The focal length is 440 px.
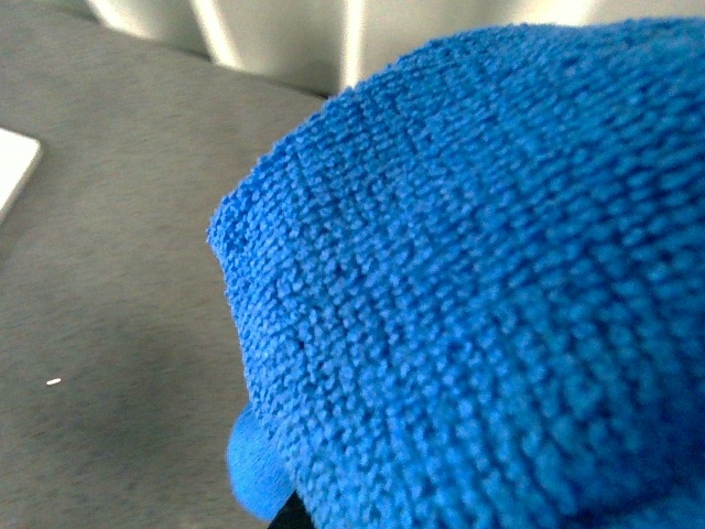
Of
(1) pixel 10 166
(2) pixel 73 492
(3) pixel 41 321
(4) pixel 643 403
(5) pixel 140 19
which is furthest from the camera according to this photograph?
(5) pixel 140 19

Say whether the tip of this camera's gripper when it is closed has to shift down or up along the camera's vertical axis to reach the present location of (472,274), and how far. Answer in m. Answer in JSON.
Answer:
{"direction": "up", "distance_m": 0.022}

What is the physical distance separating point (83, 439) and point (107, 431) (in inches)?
0.83

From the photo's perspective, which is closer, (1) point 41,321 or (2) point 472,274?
(2) point 472,274

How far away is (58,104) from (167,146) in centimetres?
14.2

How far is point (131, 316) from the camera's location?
0.414m

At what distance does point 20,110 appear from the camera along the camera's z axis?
488 mm

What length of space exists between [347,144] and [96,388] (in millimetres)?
411

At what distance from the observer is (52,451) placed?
1.230ft

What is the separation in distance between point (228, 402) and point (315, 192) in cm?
35.7

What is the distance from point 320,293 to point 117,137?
502 mm

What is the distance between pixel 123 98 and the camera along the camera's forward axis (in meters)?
0.494

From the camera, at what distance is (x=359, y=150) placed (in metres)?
0.077

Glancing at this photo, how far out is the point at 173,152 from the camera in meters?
0.472

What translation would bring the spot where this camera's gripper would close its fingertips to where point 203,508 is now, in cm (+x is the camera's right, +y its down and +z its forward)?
(-13.3, 17.7, 26.2)

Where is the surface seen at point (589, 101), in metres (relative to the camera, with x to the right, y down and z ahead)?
(0.034, -0.024, 0.062)

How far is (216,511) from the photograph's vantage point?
36.2cm

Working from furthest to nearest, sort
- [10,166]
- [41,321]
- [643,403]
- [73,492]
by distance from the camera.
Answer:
[10,166] → [41,321] → [73,492] → [643,403]

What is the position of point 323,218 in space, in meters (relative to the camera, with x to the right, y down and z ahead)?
(-0.005, -0.009, 0.075)

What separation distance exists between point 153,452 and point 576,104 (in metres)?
0.416

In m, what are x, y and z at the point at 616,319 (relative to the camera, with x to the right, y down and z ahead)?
(0.030, 0.006, 0.050)

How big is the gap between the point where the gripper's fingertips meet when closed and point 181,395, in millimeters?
345

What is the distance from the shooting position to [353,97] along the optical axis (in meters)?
0.080

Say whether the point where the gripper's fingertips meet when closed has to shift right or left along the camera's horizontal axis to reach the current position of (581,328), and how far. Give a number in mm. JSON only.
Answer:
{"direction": "right", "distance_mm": 19}

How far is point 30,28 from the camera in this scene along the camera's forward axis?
0.525 metres

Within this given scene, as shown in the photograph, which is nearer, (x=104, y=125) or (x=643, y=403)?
(x=643, y=403)

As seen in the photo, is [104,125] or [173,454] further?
[104,125]
